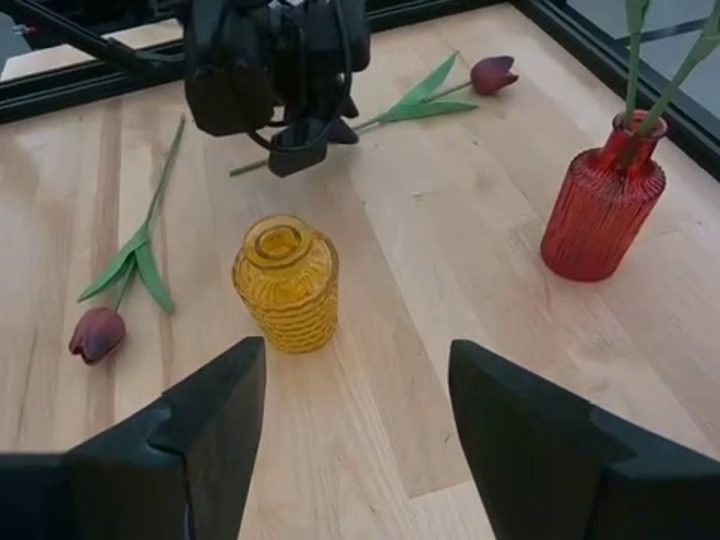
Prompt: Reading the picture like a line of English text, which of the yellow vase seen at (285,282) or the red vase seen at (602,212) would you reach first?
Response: the yellow vase

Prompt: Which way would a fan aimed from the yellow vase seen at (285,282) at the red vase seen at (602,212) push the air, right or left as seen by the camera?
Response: right

